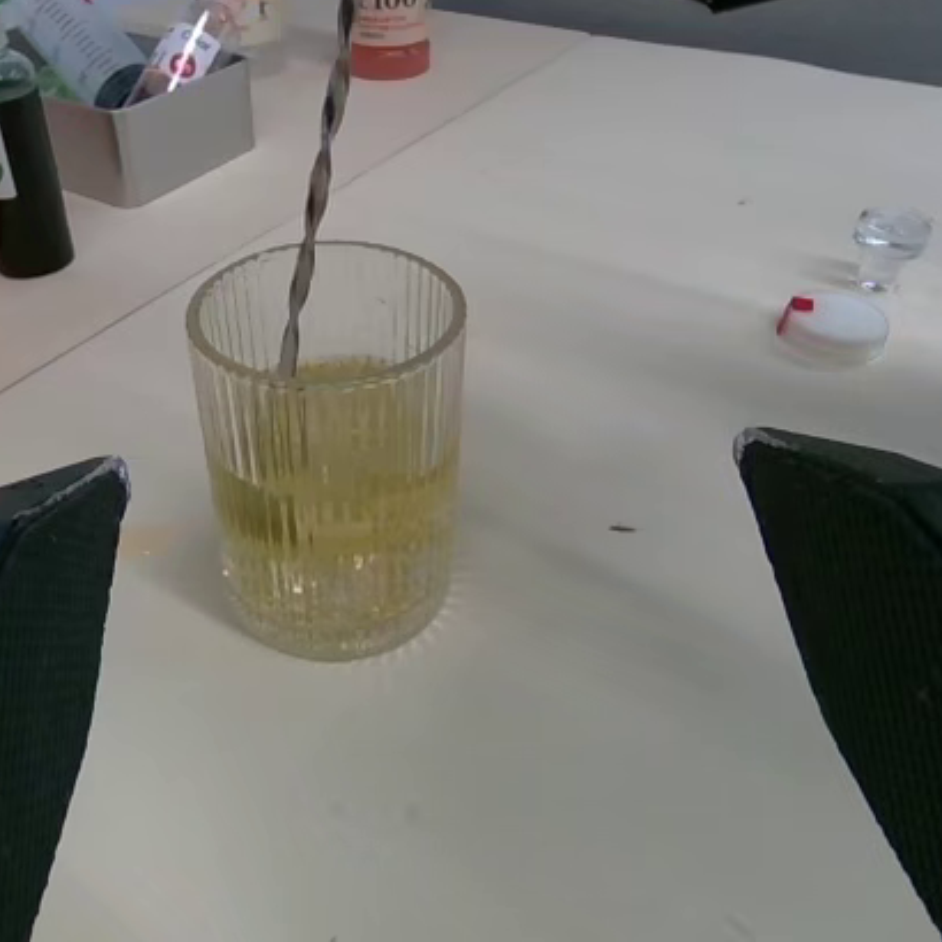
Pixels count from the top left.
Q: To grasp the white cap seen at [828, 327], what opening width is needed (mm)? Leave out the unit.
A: 42
